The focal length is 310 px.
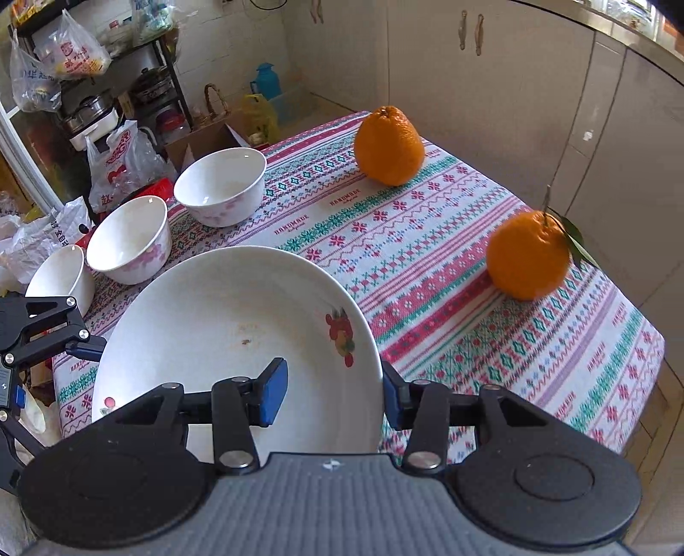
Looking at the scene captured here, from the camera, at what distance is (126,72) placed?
1060 millimetres

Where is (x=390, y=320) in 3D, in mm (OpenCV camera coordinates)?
(50, 23, 267)

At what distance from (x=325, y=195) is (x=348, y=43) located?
122.9 centimetres

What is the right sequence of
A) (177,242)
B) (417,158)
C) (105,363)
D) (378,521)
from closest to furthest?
(378,521) < (105,363) < (417,158) < (177,242)

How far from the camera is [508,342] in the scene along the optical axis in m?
0.24

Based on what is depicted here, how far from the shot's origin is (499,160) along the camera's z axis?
88.2cm

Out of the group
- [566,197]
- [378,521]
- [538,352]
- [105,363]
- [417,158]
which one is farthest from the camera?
[566,197]

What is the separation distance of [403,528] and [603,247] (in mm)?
1040

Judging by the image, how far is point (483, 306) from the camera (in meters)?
0.27

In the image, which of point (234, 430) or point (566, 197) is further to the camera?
point (566, 197)

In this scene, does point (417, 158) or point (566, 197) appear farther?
point (566, 197)

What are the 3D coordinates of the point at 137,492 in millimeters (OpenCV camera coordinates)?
(-34, 34, 40)

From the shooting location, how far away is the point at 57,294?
303 millimetres

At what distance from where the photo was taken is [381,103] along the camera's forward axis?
1192 millimetres

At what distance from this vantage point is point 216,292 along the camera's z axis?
18.5 cm

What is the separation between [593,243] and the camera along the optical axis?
0.71 m

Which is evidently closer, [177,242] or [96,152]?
[177,242]

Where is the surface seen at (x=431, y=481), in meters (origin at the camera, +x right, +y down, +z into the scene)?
(0.018, 0.034, 0.048)

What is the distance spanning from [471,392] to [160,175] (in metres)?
1.28

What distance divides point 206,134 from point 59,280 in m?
0.88

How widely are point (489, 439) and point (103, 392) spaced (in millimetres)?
193

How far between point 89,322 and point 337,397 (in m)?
0.33

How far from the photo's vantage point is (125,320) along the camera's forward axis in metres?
0.17
